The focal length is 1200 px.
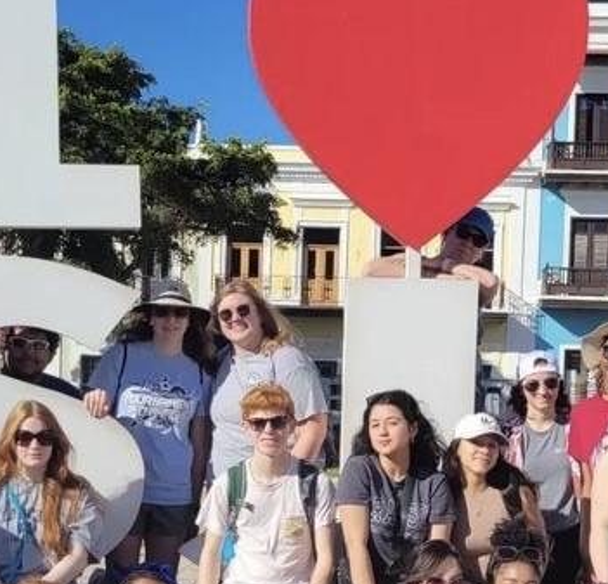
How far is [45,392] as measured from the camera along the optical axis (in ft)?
16.3

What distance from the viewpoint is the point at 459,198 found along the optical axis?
17.3 ft

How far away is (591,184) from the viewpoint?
31956mm

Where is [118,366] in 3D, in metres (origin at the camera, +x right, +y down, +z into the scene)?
(-0.77, 0.31, 4.97)

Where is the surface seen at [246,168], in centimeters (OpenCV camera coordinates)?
(-111, -233, 2348)

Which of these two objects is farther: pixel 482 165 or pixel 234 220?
pixel 234 220

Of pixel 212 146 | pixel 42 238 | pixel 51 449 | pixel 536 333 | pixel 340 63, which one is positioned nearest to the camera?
pixel 51 449

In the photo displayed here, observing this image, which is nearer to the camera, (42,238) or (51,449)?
(51,449)

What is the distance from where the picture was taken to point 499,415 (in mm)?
5189

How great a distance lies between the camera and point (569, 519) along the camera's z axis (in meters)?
4.76

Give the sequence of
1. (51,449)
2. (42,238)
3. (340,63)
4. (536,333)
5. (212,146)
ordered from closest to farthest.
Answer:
(51,449), (340,63), (42,238), (212,146), (536,333)

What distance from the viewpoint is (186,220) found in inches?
909

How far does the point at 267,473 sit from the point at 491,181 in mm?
1739

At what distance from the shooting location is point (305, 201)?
3224cm

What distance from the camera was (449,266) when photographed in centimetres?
557

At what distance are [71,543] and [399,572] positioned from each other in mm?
1180

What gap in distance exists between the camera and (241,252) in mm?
32579

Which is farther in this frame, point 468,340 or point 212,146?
point 212,146

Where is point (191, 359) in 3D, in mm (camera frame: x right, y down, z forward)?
(-470, 282, 5000)

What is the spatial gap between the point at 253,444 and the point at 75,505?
689 mm

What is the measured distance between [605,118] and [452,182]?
27985 mm

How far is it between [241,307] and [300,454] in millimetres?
663

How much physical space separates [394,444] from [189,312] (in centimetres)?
113
